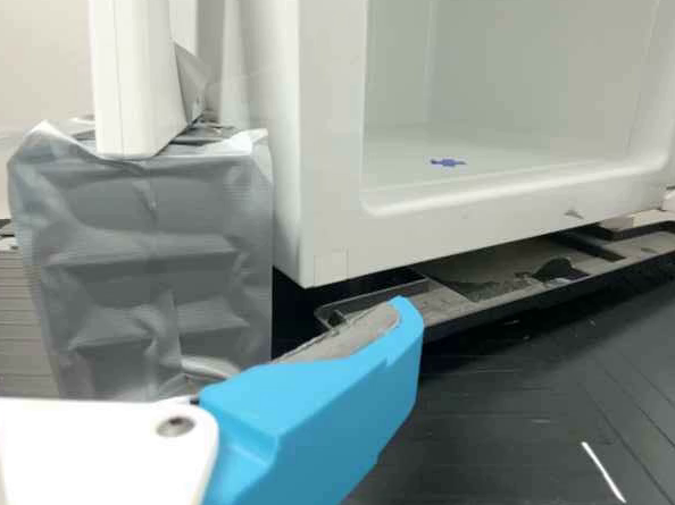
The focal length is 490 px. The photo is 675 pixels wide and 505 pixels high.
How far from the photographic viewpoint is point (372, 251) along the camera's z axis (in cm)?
25.9

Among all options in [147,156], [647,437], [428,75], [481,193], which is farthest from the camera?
[428,75]

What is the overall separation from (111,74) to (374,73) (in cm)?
37.1

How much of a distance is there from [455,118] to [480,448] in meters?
0.375

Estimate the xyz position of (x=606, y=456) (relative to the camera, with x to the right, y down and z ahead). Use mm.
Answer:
(113, 86, 212)

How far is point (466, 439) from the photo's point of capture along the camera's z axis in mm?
221

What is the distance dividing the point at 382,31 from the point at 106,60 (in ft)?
1.249

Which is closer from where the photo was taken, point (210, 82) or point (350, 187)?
point (350, 187)

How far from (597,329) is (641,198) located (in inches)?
4.64

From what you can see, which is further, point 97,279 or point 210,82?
point 210,82

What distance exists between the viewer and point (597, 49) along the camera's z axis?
385 millimetres

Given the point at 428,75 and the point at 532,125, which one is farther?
the point at 428,75

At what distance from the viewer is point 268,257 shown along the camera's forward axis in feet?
0.718

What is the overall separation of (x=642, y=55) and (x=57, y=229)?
0.388 meters

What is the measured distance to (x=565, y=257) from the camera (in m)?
0.344

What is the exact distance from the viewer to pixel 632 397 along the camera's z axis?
0.809 feet

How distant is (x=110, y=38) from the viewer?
0.589 ft

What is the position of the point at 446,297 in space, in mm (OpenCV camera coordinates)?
(63, 26, 286)

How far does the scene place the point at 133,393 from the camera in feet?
0.747

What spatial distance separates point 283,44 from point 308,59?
12 millimetres

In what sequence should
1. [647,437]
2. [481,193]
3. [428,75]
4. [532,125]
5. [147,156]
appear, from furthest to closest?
[428,75], [532,125], [481,193], [647,437], [147,156]

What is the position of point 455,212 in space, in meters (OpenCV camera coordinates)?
(0.066, -0.022, 0.277)

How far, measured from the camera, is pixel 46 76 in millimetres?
735
